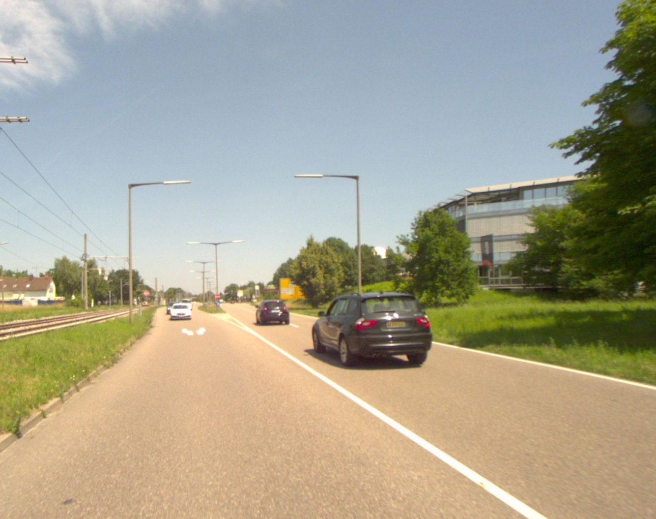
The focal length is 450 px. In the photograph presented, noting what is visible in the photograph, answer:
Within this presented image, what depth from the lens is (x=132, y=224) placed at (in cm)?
2526

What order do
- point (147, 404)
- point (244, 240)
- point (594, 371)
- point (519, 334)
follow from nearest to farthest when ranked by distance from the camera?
point (147, 404)
point (594, 371)
point (519, 334)
point (244, 240)

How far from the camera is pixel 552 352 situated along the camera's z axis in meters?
12.2

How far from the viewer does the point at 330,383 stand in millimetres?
8938

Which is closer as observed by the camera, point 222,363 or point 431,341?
point 431,341

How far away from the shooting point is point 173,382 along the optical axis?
879cm

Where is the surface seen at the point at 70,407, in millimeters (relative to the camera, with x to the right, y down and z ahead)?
(-4312, 2458, 6497)

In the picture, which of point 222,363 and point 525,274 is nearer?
point 222,363

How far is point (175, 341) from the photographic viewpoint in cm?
1806

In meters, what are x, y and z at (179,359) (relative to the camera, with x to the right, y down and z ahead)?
(-4.41, 2.92, 12.38)

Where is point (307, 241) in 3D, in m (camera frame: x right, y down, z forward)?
(-3.61, -2.39, 62.94)

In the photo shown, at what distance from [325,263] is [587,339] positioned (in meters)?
47.2

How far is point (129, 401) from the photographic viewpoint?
6968 mm

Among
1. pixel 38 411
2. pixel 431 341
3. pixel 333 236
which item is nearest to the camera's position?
pixel 38 411

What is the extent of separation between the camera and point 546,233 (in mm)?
56112

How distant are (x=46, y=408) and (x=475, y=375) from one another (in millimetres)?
8317

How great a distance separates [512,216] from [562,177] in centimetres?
674

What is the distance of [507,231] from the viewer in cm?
6908

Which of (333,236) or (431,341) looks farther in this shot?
(333,236)

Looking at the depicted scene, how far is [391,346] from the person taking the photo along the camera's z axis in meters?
8.32

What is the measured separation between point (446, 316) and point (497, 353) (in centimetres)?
481

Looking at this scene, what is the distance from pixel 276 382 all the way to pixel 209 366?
2.87m

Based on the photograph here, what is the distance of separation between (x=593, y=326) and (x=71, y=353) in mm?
16227
